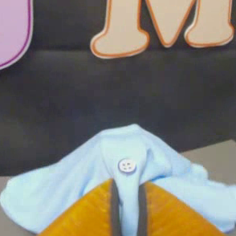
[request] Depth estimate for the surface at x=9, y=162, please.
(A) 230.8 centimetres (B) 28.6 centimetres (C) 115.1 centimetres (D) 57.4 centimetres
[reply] D
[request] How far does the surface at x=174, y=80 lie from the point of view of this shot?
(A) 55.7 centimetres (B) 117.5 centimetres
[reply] A
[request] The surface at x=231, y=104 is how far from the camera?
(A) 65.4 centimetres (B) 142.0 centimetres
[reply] A
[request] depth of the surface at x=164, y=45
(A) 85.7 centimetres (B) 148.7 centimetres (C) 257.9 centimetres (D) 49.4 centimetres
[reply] D
